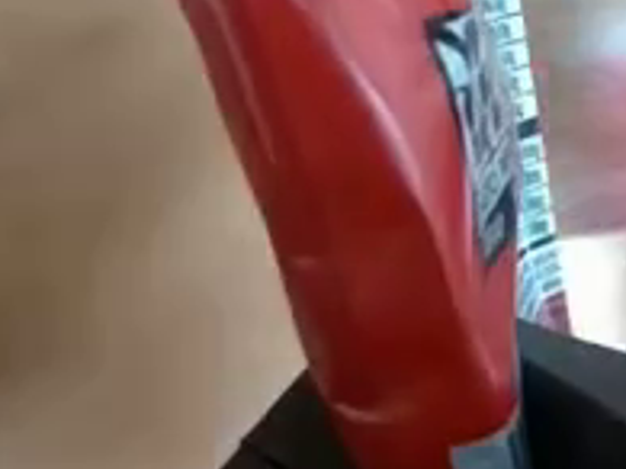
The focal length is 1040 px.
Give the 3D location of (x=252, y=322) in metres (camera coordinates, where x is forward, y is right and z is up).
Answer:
(0.181, -0.010, -0.015)

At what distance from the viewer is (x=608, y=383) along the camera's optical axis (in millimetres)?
73

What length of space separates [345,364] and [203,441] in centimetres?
10.7

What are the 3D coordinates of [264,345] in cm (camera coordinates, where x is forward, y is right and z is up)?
(18.3, -0.8, -1.9)

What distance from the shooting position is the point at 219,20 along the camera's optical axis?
2.42 inches

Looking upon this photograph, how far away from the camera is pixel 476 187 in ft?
0.222

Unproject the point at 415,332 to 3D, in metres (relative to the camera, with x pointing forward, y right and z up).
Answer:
(0.065, 0.006, -0.006)

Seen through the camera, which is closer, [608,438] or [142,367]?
[608,438]

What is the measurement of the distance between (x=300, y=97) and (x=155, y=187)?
0.335ft

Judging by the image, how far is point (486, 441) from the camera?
0.067 m

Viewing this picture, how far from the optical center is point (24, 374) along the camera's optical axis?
0.137 m

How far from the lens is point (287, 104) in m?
0.062

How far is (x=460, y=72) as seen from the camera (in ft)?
0.215

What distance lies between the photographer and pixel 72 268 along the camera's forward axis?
14.5 centimetres

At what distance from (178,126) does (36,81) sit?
3.0cm

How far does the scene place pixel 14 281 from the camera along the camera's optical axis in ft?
0.449

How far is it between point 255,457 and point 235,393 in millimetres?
103

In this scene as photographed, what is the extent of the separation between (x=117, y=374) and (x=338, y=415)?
0.090m

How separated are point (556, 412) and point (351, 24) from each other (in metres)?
0.032
